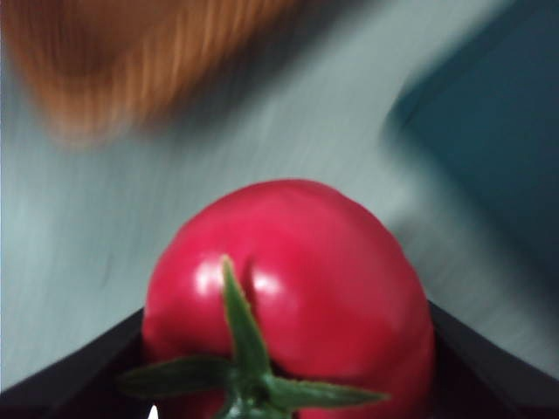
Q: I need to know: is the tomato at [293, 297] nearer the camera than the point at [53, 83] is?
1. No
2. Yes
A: 2
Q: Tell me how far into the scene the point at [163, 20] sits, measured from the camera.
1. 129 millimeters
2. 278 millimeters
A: 2
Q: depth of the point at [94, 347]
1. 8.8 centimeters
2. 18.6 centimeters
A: 1
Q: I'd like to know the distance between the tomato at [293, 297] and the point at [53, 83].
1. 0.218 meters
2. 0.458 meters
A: 1
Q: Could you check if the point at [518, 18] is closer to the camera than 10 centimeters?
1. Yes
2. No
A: 2
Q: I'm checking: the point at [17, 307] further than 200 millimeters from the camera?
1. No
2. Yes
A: 2
